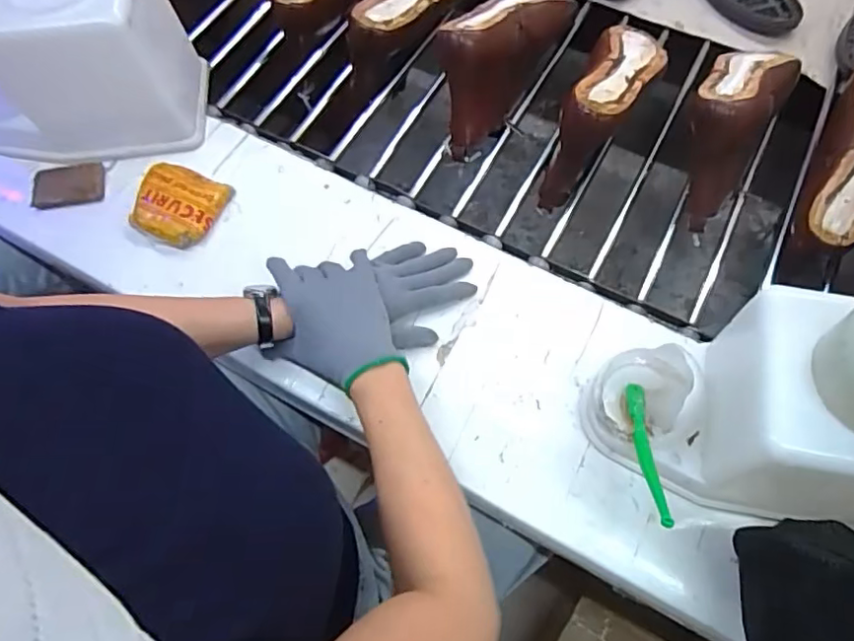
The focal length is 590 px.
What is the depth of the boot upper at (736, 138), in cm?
67.9
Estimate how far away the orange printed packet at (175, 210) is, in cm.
64.0
